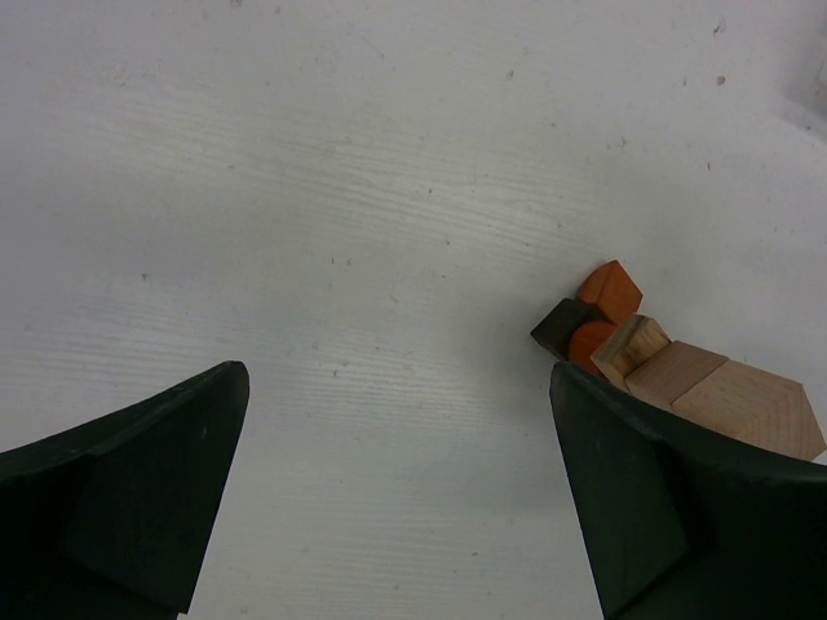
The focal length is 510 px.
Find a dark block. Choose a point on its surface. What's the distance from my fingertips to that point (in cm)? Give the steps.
Where the fingertips would meet: pixel (393, 397), depth ~ 14.8 cm
Dark block: pixel (556, 330), depth ~ 26.9 cm
Ahead = object depth - fingertip depth = 26.9 - 14.8 = 12.1 cm
Right of the fingertips ~ 8.0 cm
Down from the fingertips ~ -1.6 cm
Total distance = sqrt(ahead**2 + right**2 + down**2) = sqrt(12.1**2 + 8.0**2 + (-1.6)**2) = 14.6 cm
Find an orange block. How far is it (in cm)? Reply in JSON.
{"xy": [610, 289], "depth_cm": 27.3}
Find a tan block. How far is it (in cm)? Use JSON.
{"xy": [681, 364], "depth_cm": 20.5}
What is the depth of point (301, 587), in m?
0.28
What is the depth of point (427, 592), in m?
0.30
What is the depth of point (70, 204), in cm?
21.9
